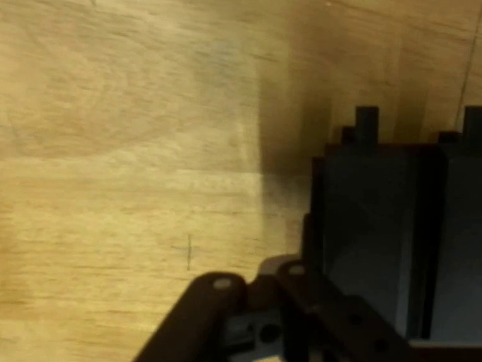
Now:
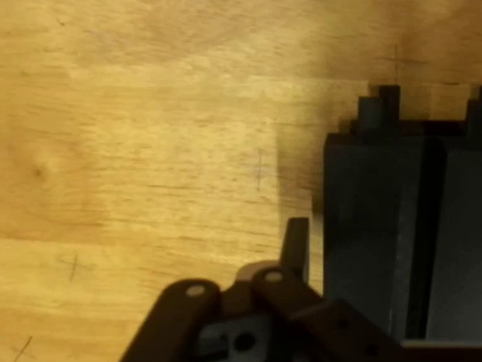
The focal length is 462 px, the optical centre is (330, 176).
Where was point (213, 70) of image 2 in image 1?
[140, 164]
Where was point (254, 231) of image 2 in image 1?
hidden
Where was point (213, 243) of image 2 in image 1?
[144, 315]
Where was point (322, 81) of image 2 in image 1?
[251, 175]
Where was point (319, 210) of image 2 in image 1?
hidden
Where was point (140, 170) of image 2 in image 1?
[64, 253]
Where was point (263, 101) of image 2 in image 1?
[191, 192]
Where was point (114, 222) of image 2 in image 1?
[38, 299]
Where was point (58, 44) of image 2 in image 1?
out of view
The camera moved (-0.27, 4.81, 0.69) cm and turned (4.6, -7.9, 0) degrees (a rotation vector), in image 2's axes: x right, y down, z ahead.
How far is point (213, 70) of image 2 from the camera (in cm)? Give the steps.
In image 1: (140, 164)
Lens distortion: small
Without the rotation = (140, 164) rotated by (-4.6, 7.9, 0) degrees = (211, 201)
Parallax in y = 201 - 70 = 131 px
Pixels from centre = 201 - 176 = 25 px
Depth = (focal length * move down - pixels from centre * move ahead) / parallax = (462 * 4.81 - 25 * 0.69) / 131 = (2222.22 - 17.25) / 131 = 2204.97 / 131 = 16.8 cm
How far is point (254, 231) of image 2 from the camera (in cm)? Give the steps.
In image 1: hidden, so can't triangulate
Depth ~ 19.5 cm
